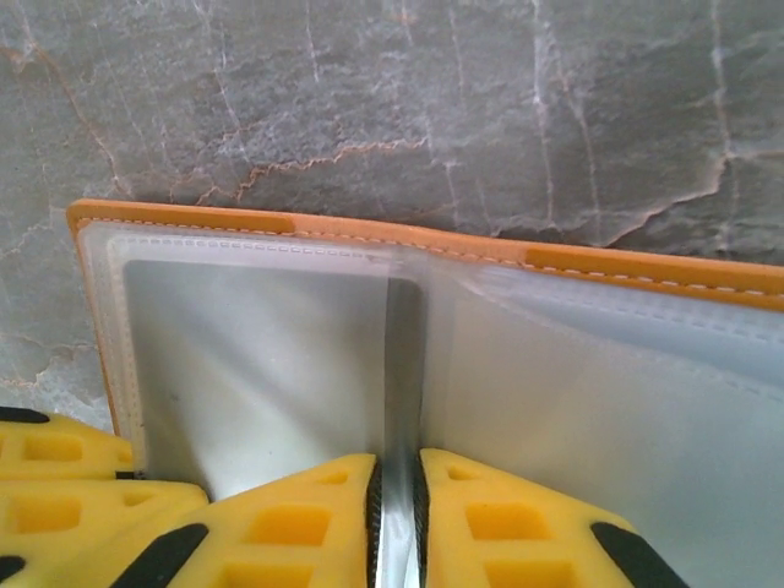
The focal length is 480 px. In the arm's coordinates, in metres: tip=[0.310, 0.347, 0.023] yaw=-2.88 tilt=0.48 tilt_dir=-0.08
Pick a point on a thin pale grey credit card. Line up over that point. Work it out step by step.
Thin pale grey credit card: pixel (403, 369)
Going straight down, the gripper lands at: (398, 470)
Error right in the image ≈ 0.002 m
Error up in the image ≈ 0.023 m
Image right, in the arm's axes = (cos(yaw), sin(yaw)) = (cos(-2.88), sin(-2.88)) = (-0.966, -0.259)
Image up, in the arm's axes = (-sin(yaw), cos(yaw)) = (0.259, -0.966)
Move = error right × image right + error up × image up = 0.002 × (-0.966, -0.259) + 0.023 × (0.259, -0.966) = (0.004, -0.023) m
Target = tip + move = (0.310, 0.347) + (0.004, -0.023) = (0.314, 0.324) m
Length of the move = √(0.004² + (-0.023)²) = 0.023 m
Lined up before the move (within 0.02 m)? 0.023 ≥ 0.02, so no
